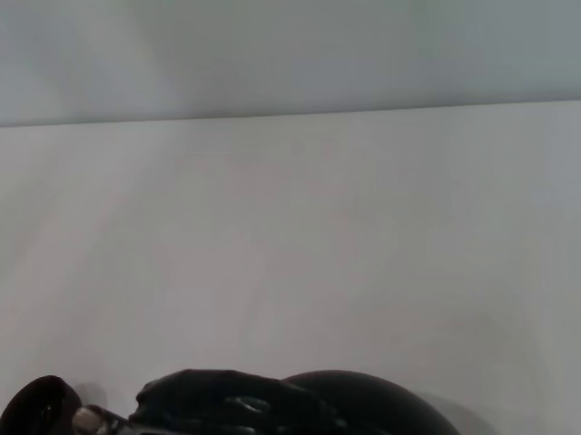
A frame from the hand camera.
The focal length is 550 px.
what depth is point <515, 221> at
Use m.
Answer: 0.347
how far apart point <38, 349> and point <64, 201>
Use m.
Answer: 0.182
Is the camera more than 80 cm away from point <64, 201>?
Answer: No.
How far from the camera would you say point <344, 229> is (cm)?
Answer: 39.6
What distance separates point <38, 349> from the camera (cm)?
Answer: 43.1
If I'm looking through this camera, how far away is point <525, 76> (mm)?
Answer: 415
